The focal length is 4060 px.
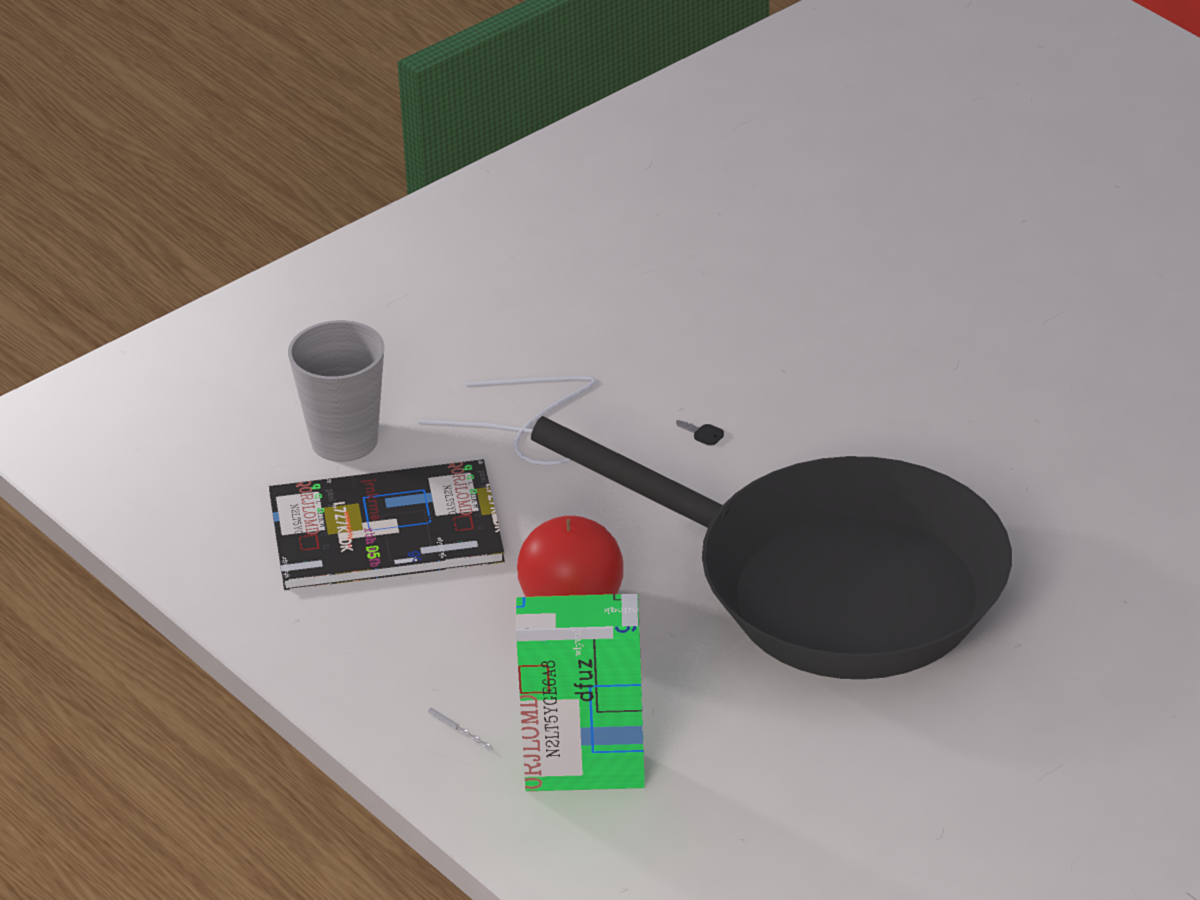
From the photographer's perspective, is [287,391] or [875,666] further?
[287,391]

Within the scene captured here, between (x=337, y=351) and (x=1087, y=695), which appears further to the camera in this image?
(x=337, y=351)

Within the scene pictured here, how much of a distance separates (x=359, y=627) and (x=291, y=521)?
0.437 ft

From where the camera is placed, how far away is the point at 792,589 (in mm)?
3174

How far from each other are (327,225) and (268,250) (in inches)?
3.47

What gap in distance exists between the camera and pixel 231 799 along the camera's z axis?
14.269ft

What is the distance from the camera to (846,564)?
3.195m

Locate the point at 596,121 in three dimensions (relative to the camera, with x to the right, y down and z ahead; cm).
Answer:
(-0.3, -29.9, 369.7)

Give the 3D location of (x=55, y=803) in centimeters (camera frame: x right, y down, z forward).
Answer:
(-58.4, 37.9, 435.3)

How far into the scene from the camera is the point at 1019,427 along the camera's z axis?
131.08 inches

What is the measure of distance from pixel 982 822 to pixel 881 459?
376 mm

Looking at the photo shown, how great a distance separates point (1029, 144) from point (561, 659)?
931 millimetres

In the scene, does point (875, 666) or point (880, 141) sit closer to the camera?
point (875, 666)

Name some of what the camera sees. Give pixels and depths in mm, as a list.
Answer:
- cup (339, 386): 3261 mm
- book (385, 524): 3242 mm

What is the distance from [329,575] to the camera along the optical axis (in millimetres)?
3199

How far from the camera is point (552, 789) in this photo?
3.009 m

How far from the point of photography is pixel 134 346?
345.4 cm

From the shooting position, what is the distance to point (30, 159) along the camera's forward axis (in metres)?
5.306
